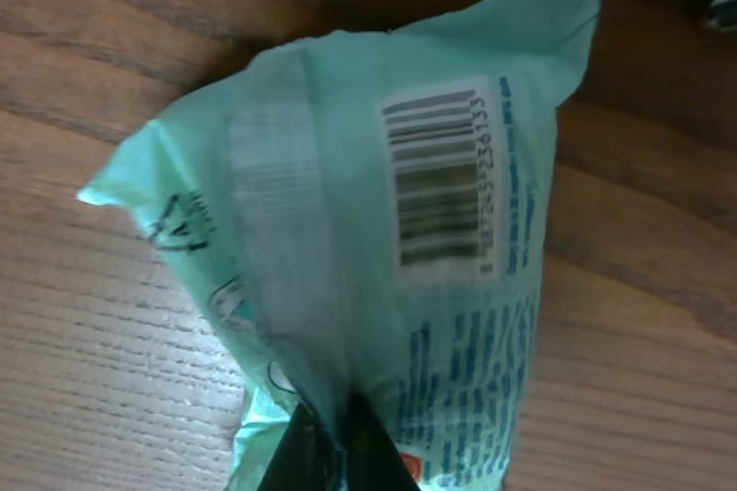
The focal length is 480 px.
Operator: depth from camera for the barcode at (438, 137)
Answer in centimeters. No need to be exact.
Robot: The camera is 7 centimeters from the barcode at (438, 137).
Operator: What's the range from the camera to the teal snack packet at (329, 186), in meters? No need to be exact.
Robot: It's roughly 0.07 meters from the lens.
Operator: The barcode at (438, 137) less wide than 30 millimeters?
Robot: Yes
